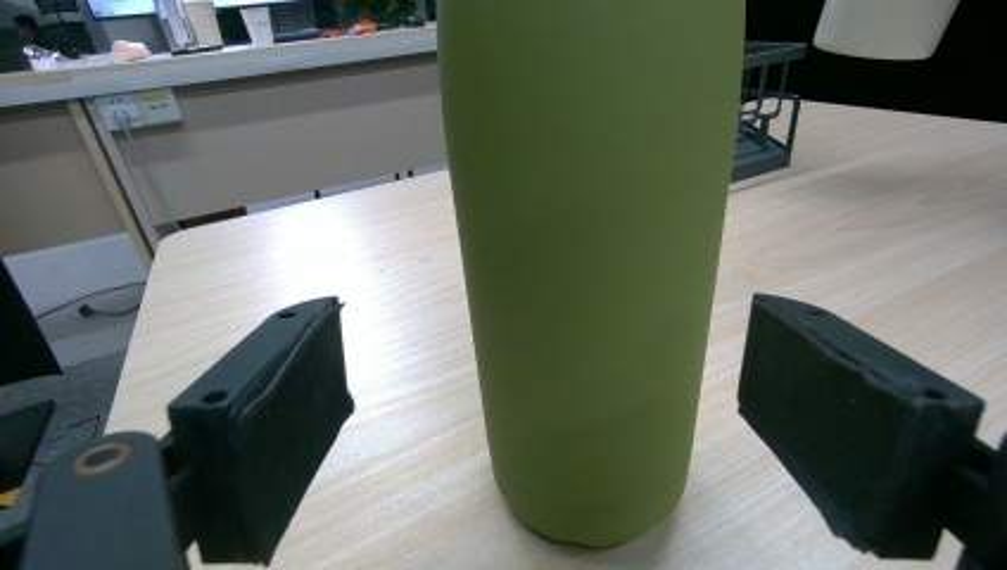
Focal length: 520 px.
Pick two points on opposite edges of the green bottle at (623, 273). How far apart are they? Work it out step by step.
Real size ≈ 6.4 cm
Opposite edges: (466, 273), (713, 273)
Size in the image = 713 − 466 = 247 px
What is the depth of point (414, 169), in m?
1.81
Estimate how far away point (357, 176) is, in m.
1.66
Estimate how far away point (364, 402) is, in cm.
24.8
